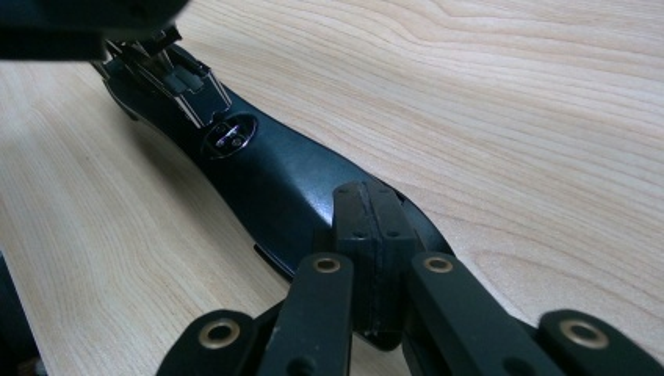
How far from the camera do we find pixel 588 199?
11.8 cm

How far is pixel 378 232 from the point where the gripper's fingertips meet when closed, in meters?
0.04

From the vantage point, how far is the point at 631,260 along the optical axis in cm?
10.5

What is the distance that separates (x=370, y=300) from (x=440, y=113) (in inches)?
4.26

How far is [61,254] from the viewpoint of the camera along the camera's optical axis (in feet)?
0.53

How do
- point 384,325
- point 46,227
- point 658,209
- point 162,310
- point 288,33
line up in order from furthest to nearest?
point 288,33 > point 46,227 > point 162,310 > point 658,209 > point 384,325

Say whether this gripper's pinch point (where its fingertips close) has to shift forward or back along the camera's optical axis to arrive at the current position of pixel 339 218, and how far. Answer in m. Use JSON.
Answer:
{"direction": "back", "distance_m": 0.036}

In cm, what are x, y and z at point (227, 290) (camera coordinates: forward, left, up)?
(13.1, 4.0, -4.0)

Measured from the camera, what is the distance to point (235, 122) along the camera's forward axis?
15.7 centimetres

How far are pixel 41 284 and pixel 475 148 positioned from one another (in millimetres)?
200

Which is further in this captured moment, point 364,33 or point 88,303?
point 364,33

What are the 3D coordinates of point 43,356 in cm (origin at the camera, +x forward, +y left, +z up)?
(13.2, 11.2, -6.6)

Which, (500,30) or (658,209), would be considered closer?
(658,209)

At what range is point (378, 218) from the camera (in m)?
0.07

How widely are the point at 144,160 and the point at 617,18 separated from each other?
0.25 meters

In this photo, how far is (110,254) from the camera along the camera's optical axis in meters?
0.15

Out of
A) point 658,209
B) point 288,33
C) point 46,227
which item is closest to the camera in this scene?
point 658,209

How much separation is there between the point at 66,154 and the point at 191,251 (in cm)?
12.6

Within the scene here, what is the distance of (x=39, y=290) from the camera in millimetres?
151

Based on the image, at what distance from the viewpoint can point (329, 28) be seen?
21.2 centimetres

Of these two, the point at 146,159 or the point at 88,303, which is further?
the point at 146,159

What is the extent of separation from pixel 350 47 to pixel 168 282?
0.506 feet

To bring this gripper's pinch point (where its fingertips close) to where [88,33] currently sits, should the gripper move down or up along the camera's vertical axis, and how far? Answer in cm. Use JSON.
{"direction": "up", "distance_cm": 3.5}

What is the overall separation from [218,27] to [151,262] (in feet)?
0.59

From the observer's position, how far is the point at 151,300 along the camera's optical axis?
13.6cm

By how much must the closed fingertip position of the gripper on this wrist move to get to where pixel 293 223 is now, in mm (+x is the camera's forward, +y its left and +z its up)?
(11, 22, -6)

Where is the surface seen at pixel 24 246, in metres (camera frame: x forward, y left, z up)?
(0.168, 0.153, -0.029)
